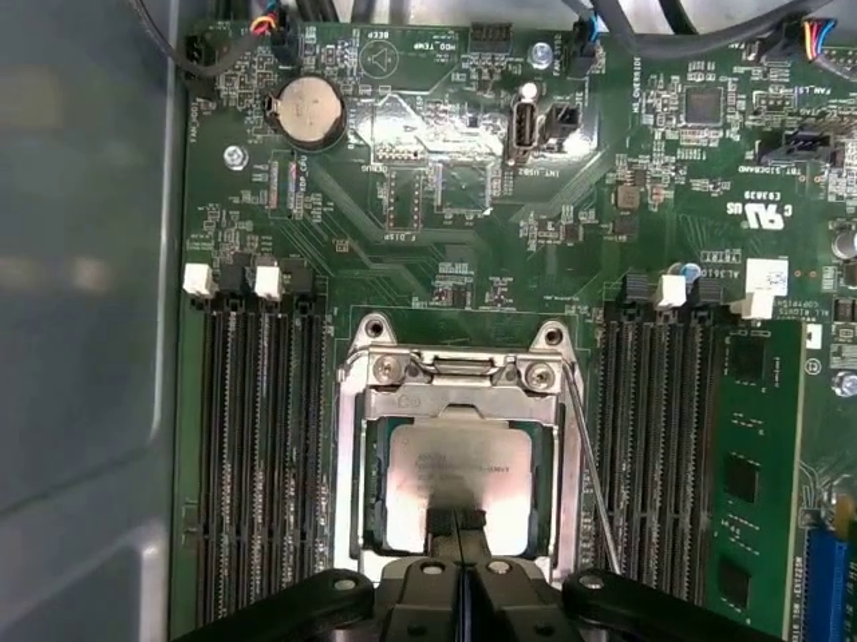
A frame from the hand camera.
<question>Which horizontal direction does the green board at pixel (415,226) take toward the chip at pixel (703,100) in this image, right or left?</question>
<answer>Right.</answer>
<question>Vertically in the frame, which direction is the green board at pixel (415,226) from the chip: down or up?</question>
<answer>Down.</answer>
